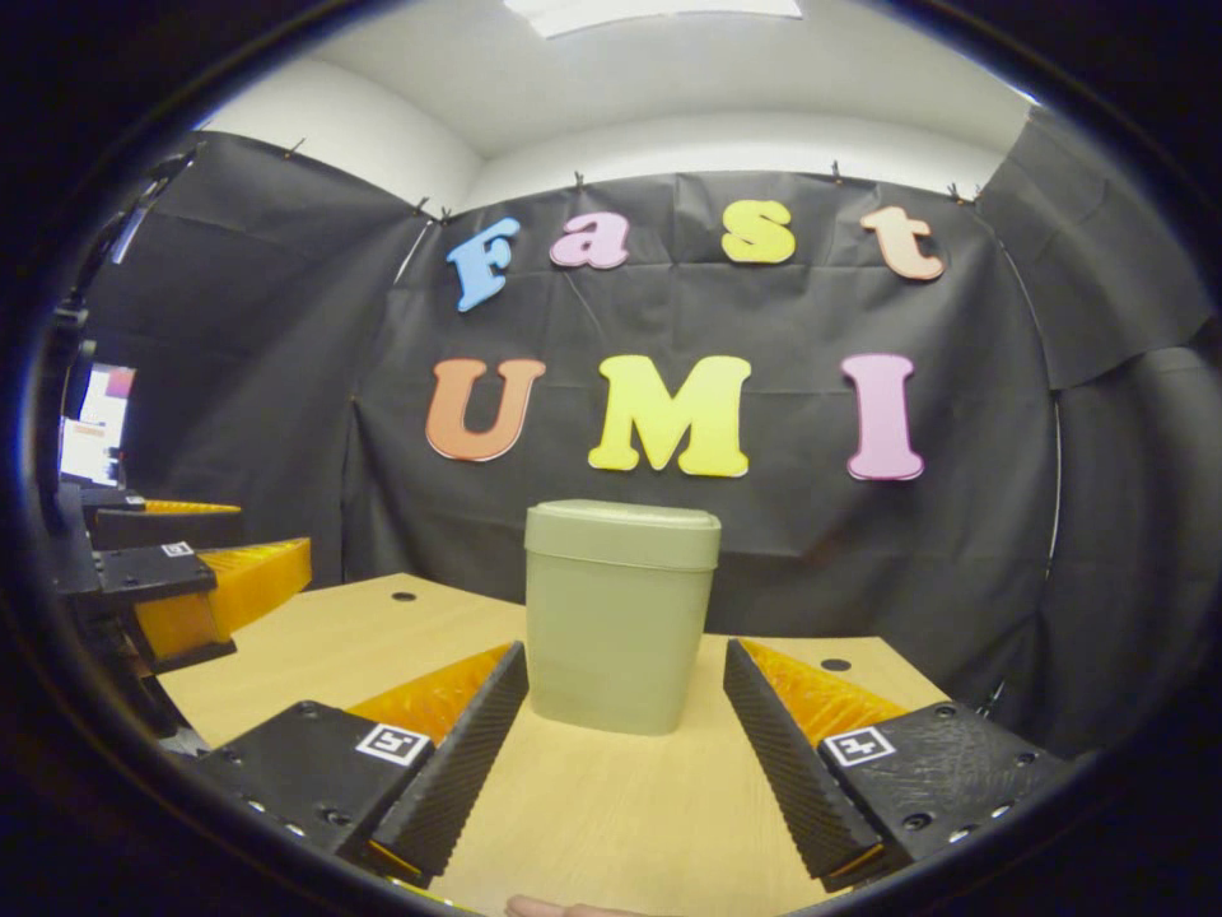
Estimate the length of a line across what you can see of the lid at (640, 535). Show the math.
True size ≈ 18.7 cm
Opposite edges: (527, 525), (718, 542)
Apparent size = sqrt((718 - 527)^2 + (542 - 525)^2) = 192 px
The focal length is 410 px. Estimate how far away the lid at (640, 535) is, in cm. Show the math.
Distance from the camera = focal length * true size / apparent size = 410 * 18.7 / 192 = 39.9 cm
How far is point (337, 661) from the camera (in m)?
0.426
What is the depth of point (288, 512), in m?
0.727
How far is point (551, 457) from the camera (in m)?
0.923
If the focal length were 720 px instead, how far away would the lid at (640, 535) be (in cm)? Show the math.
Distance from the camera = focal length * true size / apparent size = 720 * 18.7 / 192 = 70.1 cm
